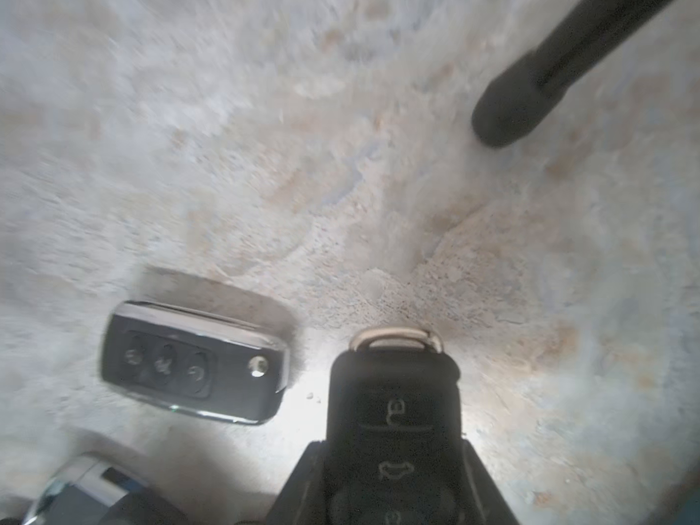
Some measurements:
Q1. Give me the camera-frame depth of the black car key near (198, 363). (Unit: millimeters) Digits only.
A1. 124

